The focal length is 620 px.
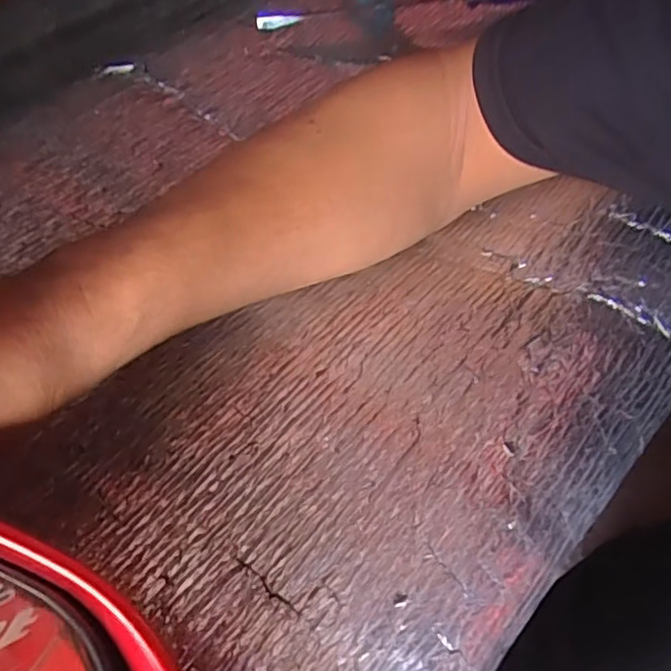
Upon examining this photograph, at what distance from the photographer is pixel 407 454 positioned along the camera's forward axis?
260mm

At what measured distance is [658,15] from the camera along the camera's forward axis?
0.788 feet

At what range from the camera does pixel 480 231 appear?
0.356 metres

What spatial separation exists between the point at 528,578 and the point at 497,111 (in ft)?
0.684

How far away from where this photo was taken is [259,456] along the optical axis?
0.276 metres

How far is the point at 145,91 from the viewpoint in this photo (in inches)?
16.95

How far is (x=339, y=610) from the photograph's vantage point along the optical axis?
0.225 metres

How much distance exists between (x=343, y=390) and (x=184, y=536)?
0.097m

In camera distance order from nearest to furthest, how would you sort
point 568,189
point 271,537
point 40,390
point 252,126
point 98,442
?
point 40,390, point 271,537, point 98,442, point 568,189, point 252,126

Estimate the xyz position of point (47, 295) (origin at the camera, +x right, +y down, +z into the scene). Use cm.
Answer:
(-10.6, -1.5, 23.1)

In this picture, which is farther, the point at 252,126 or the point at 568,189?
the point at 252,126

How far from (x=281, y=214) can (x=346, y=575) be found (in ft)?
0.504

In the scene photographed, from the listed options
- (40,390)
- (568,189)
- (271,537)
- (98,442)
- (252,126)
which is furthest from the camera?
(252,126)

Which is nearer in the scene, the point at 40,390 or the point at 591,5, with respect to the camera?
the point at 40,390

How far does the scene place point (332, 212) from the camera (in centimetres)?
28.7

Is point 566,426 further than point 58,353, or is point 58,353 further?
point 566,426

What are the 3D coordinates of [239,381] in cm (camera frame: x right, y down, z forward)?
(-4.7, 2.3, 30.3)

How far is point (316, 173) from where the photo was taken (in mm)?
283

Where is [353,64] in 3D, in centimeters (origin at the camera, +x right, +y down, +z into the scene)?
(1.3, -19.6, 45.5)

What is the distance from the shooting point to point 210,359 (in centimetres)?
31.1

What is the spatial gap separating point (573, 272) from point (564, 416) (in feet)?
0.282

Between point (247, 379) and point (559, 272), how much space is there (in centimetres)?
16.5

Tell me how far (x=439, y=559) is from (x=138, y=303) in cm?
15.0
